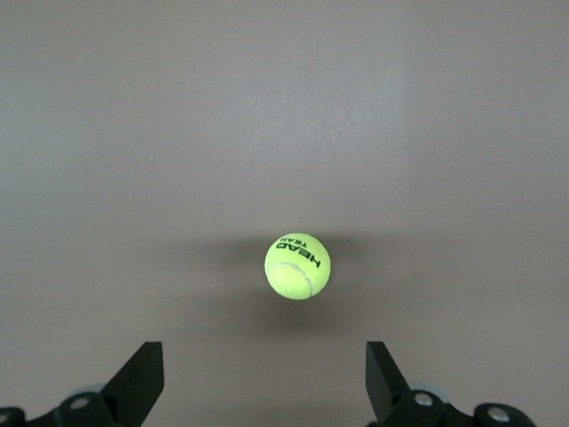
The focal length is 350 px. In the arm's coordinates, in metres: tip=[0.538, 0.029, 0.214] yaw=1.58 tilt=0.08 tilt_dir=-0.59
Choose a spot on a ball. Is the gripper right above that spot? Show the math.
Ball: pixel (298, 266)
Where the gripper would land: (284, 256)
Error right in the image ≈ 0.013 m
Error up in the image ≈ -0.009 m
Image right, in the arm's axes = (cos(yaw), sin(yaw)) = (cos(1.58), sin(1.58)) = (-0.009, 1.000)
Image up, in the arm's axes = (-sin(yaw), cos(yaw)) = (-1.000, -0.009)
Move = error right × image right + error up × image up = 0.013 × (-0.009, 1.000) + (-0.009) × (-1.000, -0.009) = (0.009, 0.013) m
New position = tip + move = (0.538, 0.029) + (0.009, 0.013) = (0.547, 0.042) m
Length of the move = √(0.009² + 0.013²) = 0.016 m
Lined up (within 0.02 m)? 0.016 < 0.02, so yes
